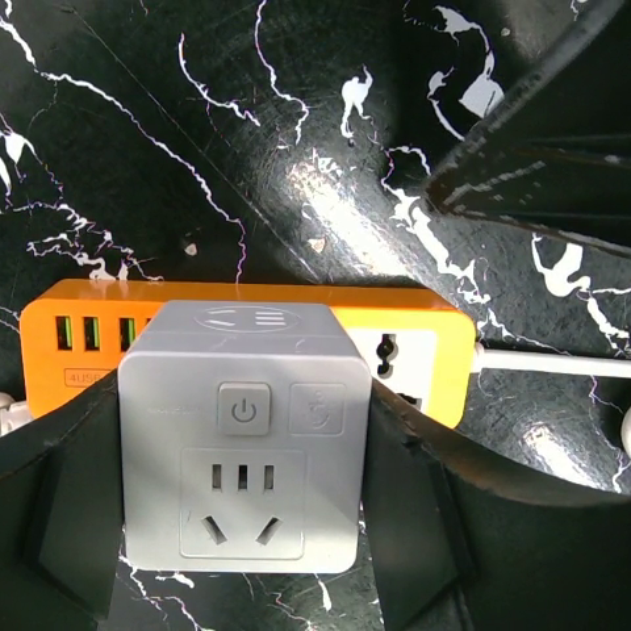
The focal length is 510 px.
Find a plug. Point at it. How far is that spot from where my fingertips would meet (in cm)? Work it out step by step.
Where the fingertips would meet: pixel (247, 387), depth: about 14.9 cm
Plug: pixel (245, 395), depth: about 11.7 cm
Forward = object depth - fingertip depth = 11.7 - 14.9 = -3.2 cm
Right of the fingertips: about 0.0 cm
Down from the fingertips: about -0.2 cm
Distance = sqrt(forward^2 + right^2 + down^2) = sqrt((-3.2)^2 + 0.0^2 + (-0.2)^2) = 3.2 cm
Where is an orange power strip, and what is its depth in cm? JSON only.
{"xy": [78, 329], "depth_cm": 17.5}
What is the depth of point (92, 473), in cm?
10.3
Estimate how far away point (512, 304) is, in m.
0.21
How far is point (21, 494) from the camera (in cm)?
7.2
